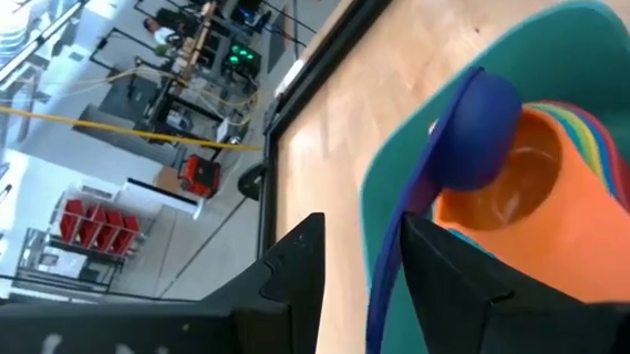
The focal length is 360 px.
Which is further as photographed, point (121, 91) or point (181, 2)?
point (181, 2)

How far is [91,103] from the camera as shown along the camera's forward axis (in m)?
4.33

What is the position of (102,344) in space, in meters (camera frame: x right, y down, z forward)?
(-0.021, 0.017, 0.036)

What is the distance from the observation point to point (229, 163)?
394.2 cm

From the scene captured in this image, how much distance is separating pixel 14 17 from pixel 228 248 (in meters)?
3.40

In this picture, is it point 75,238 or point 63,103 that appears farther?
point 75,238

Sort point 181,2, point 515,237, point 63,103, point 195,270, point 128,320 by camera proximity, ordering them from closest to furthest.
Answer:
point 128,320
point 515,237
point 195,270
point 63,103
point 181,2

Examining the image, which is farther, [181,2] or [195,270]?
[181,2]

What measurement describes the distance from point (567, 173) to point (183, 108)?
14.070 feet

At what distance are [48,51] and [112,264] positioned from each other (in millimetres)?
2791

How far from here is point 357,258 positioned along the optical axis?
32.2 cm

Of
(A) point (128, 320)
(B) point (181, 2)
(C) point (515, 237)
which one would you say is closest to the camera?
(A) point (128, 320)

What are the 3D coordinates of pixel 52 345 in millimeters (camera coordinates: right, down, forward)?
(-26, 17, 37)

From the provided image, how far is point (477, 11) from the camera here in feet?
1.02

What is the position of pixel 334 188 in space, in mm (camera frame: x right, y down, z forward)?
(23, 13, 401)

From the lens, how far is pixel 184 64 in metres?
4.14

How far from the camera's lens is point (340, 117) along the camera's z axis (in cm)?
45.7

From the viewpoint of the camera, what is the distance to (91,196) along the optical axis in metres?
4.95

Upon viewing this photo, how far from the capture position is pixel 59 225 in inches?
189.87

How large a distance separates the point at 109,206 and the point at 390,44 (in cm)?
551.0

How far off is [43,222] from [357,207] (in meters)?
5.66

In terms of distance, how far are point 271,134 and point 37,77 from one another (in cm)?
481.8

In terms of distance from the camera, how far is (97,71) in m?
4.36
